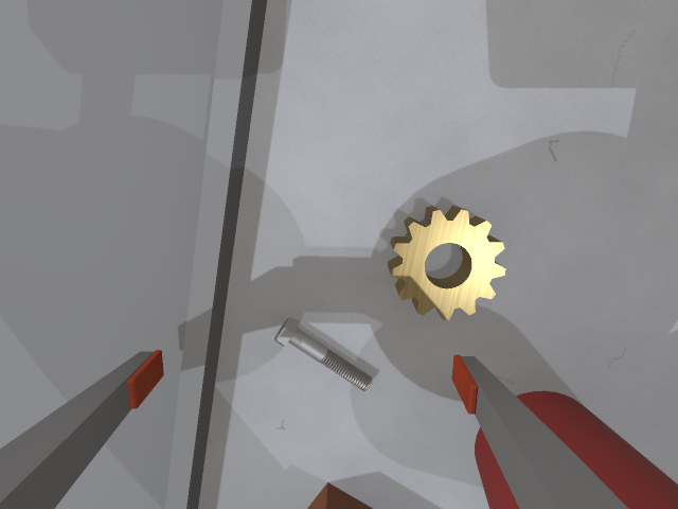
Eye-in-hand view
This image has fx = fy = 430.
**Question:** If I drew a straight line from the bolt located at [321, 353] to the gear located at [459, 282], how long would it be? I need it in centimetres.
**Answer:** About 5.2 centimetres

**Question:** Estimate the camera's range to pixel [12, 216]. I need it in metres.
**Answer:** About 0.143 metres

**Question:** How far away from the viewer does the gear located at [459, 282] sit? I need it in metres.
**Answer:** About 0.138 metres

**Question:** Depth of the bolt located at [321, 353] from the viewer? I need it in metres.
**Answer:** About 0.147 metres

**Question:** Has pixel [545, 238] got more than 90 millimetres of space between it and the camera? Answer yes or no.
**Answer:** Yes

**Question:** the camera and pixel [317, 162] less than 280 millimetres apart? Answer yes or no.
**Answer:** Yes

